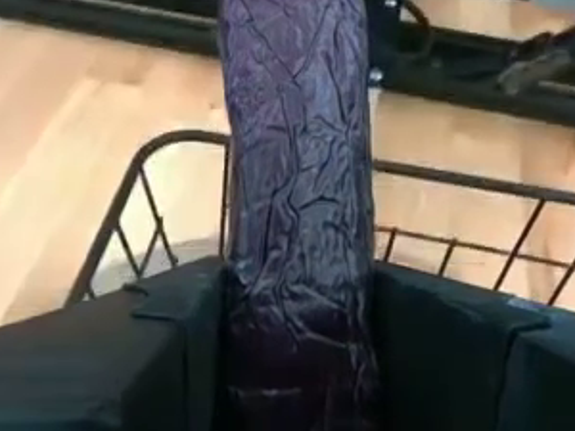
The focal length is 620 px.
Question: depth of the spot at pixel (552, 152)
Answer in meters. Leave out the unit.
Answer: 0.476

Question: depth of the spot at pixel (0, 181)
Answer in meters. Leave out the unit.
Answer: 0.406

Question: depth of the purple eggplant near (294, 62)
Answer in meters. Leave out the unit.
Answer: 0.095

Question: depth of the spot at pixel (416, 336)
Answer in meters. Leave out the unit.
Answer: 0.080

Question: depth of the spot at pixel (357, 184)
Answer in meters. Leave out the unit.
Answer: 0.096

